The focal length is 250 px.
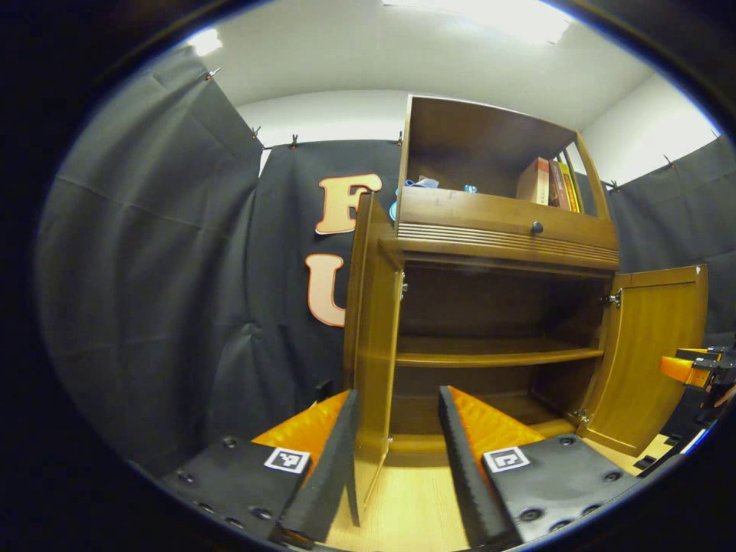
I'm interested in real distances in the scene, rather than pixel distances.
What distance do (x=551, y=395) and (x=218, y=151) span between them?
1577 millimetres

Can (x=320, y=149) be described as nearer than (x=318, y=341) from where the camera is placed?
No

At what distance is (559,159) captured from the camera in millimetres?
601

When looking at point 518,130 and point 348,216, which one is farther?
point 348,216

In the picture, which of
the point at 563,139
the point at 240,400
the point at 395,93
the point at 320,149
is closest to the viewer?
the point at 563,139

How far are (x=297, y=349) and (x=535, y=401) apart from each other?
0.97m

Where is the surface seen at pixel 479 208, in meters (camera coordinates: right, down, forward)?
(0.214, -0.152, 0.426)

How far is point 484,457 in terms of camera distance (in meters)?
0.06

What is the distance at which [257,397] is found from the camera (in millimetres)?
816

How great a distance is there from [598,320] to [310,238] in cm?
103.9

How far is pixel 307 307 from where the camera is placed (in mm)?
965

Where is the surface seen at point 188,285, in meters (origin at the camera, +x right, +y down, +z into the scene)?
(-0.586, 0.032, 0.638)

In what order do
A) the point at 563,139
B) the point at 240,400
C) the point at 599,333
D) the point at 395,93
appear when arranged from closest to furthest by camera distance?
the point at 599,333 < the point at 563,139 < the point at 240,400 < the point at 395,93

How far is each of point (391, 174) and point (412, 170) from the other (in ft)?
0.54

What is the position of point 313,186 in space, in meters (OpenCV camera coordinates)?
(-0.254, -0.451, 1.015)

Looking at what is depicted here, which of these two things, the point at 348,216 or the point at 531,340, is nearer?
the point at 531,340

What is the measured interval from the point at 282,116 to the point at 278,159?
3.799 ft

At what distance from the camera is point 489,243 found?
1.348ft

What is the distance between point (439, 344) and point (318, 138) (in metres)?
1.29

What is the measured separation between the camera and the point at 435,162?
0.83 meters

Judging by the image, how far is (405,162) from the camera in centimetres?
49.3

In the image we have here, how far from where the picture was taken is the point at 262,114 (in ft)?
5.56

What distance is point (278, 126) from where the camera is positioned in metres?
1.66
